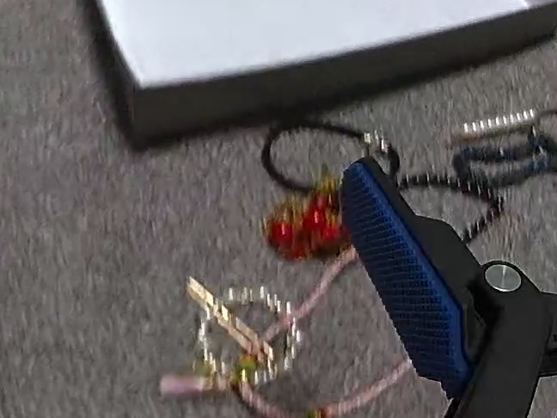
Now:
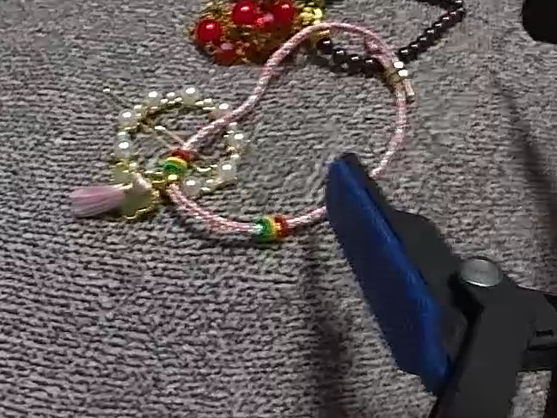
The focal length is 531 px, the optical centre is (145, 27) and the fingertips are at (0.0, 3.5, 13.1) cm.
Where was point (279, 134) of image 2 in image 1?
[330, 331]
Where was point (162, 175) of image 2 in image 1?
[233, 369]
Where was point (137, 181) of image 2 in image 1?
[213, 371]
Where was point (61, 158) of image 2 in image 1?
[149, 343]
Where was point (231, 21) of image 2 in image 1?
[302, 227]
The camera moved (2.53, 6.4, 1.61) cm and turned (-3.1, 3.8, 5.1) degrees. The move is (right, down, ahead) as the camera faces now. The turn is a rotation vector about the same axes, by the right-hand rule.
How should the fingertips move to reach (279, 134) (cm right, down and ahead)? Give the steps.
In image 1: (330, 331)
Lens distortion: too large to triangulate
Depth ≈ 15.8 cm
Right of the camera ≈ 4.2 cm
Down from the camera ≈ 3.3 cm
Offset = (right, down, depth) − fingertips = (4.2, 3.3, 15.8) − (0.0, 3.5, 13.1) = (4.2, -0.2, 2.7) cm
Between the fingers? no
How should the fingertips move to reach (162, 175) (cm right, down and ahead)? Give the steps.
In image 1: (233, 369)
Lens distortion: too large to triangulate
Depth ≈ 14.1 cm
Right of the camera ≈ 0.5 cm
Down from the camera ≈ 4.1 cm
Offset = (right, down, depth) − fingertips = (0.5, 4.1, 14.1) − (0.0, 3.5, 13.1) = (0.5, 0.6, 1.0) cm
Between the fingers? maybe
